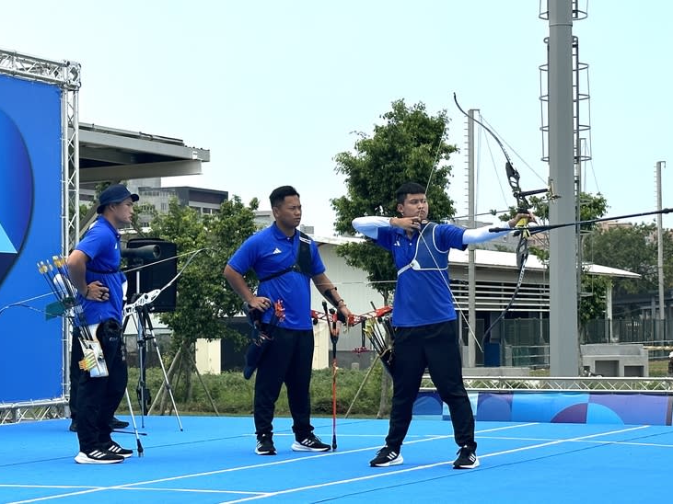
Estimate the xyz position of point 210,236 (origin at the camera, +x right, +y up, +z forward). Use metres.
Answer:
(-2.13, 0.26, 20.20)

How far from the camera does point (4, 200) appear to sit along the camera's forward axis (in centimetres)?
1139

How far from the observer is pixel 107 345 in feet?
26.5

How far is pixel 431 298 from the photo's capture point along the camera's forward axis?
762cm

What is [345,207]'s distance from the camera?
19296 millimetres

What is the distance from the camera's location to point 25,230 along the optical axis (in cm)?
1162

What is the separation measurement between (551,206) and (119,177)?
721 cm

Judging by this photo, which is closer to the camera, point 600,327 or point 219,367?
point 219,367

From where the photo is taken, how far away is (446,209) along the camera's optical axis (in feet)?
61.7

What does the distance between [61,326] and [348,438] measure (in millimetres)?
3949

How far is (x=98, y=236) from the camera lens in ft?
26.3

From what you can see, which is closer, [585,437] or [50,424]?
[585,437]

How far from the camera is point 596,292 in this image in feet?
107

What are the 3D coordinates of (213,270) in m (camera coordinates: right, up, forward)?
(-1.98, -0.30, 19.17)

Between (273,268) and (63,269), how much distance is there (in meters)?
1.52

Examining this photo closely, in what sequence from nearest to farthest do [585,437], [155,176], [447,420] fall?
1. [585,437]
2. [447,420]
3. [155,176]

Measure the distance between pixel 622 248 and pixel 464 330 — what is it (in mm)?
43217

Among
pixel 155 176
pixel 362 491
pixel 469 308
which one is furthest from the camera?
pixel 469 308

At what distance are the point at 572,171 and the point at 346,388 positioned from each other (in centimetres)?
830

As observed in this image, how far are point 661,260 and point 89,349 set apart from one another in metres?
39.1

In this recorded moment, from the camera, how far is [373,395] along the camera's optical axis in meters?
18.5

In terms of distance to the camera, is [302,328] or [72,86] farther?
[72,86]

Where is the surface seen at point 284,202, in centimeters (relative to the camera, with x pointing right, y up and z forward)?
(-36, 34, 833)
